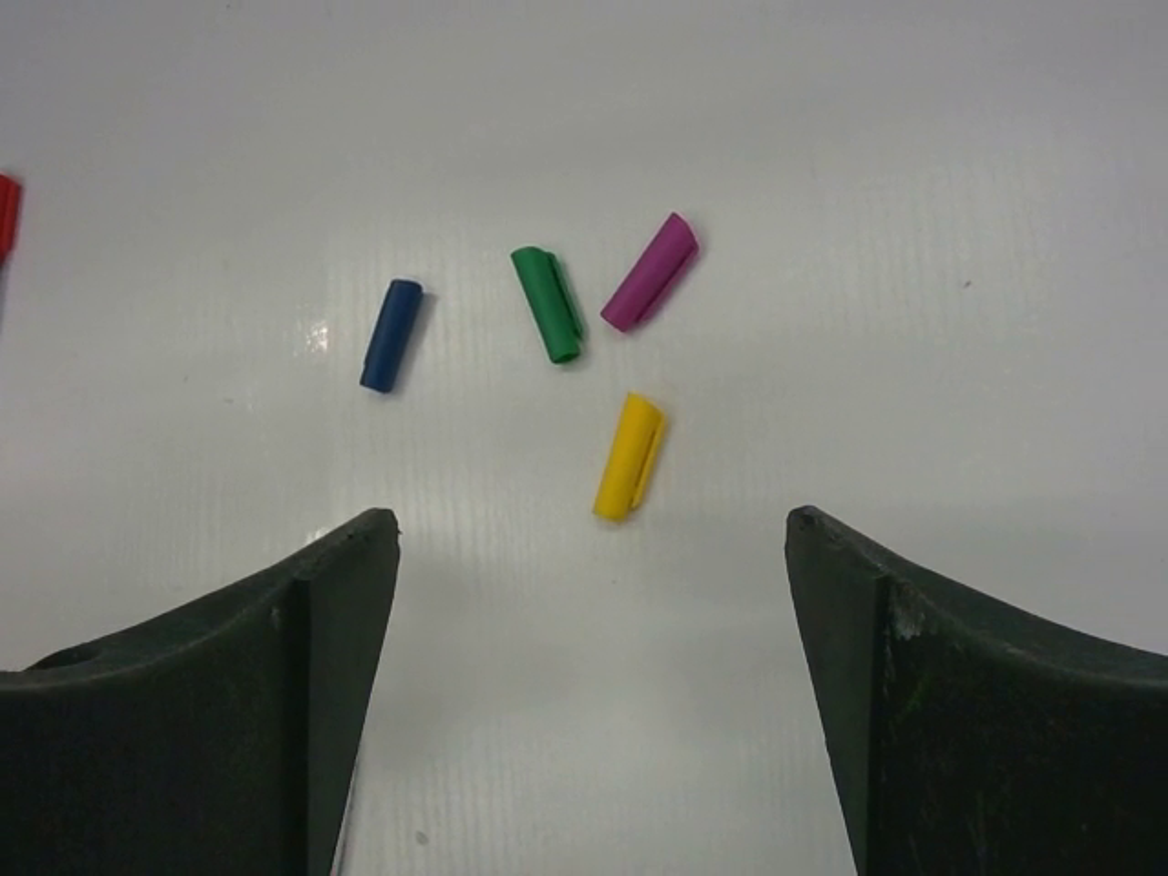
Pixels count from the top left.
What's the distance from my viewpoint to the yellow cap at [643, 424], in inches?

9.2 inches

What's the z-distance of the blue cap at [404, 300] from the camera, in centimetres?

25.8 centimetres

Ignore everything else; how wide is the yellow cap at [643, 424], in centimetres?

1.4 centimetres

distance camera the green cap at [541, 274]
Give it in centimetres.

24.5 centimetres

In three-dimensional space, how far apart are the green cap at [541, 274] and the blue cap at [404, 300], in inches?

2.1 inches

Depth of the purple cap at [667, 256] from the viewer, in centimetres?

23.6 centimetres

